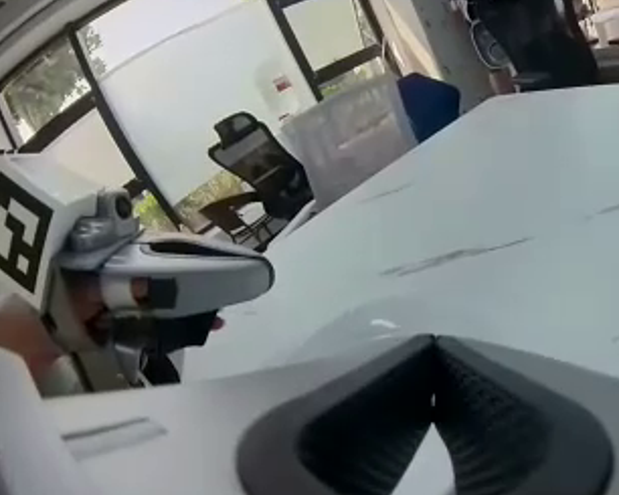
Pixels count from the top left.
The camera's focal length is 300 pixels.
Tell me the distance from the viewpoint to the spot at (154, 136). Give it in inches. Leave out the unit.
106.6
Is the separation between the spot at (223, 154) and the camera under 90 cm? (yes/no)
No.
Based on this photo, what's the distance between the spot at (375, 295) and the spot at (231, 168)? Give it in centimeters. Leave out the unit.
193.4
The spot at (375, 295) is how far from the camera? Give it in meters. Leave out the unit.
0.270
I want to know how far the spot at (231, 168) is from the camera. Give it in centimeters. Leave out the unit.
203.8
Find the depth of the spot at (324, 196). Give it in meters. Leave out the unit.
1.160
